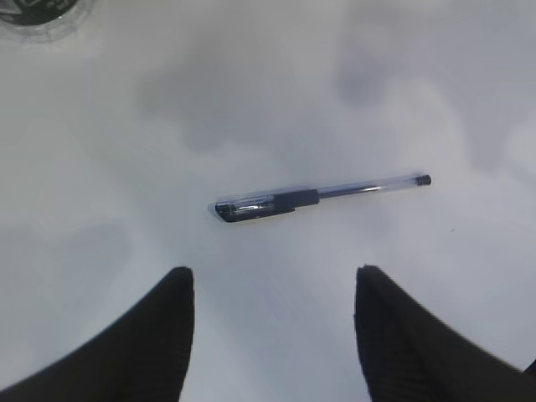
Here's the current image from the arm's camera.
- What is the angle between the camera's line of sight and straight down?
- 11 degrees
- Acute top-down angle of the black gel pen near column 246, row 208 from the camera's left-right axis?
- 10 degrees
